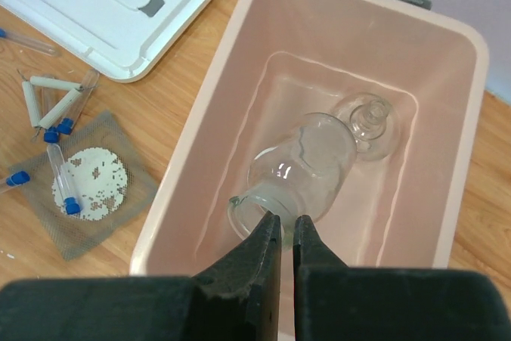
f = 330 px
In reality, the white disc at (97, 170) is 0.061 metres wide.
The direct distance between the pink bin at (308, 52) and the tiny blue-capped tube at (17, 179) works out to 0.339 metres.
